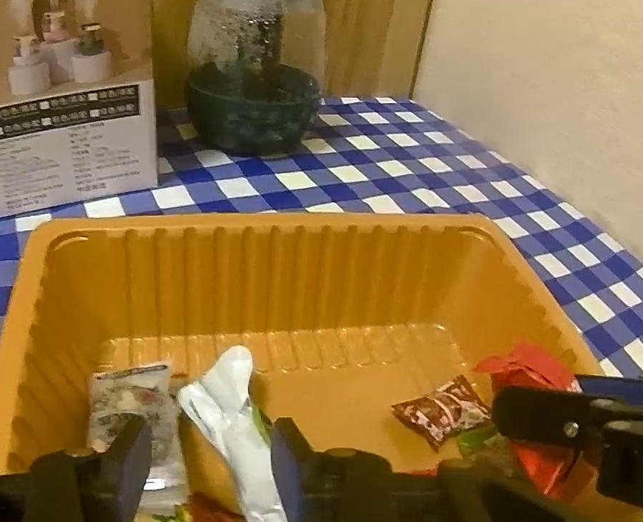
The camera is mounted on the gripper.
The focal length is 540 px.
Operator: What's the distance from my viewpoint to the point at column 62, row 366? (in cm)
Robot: About 21.9 cm
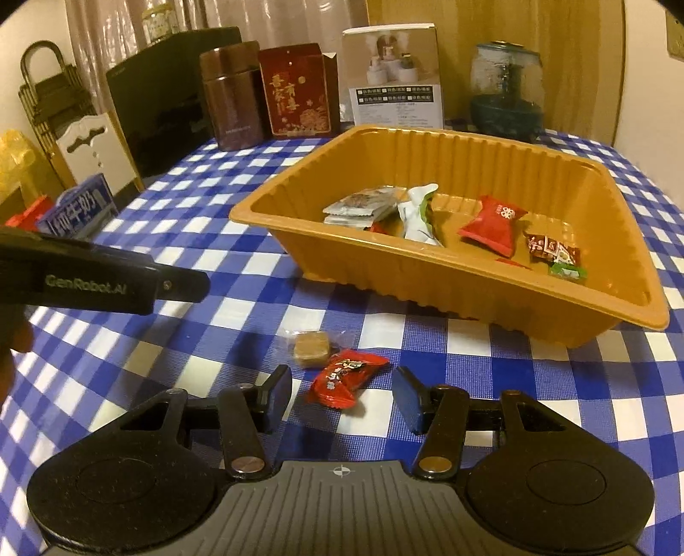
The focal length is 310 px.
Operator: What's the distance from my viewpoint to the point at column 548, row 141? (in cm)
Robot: About 42.5 cm
